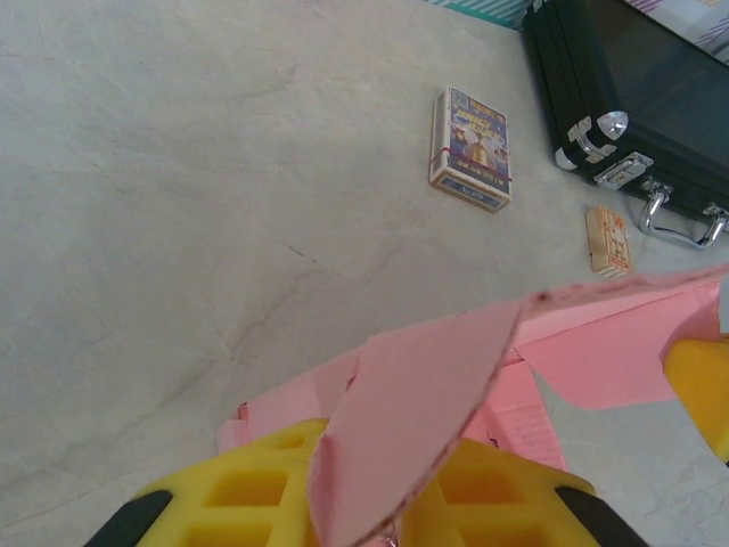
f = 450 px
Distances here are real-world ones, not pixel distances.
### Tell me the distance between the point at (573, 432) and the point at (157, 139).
About 30.1 centimetres.

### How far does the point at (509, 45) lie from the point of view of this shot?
About 45.0 centimetres.

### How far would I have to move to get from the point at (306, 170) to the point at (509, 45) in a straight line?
About 30.7 centimetres.

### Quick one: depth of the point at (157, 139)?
About 23.7 centimetres.

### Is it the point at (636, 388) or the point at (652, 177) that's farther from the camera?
The point at (652, 177).

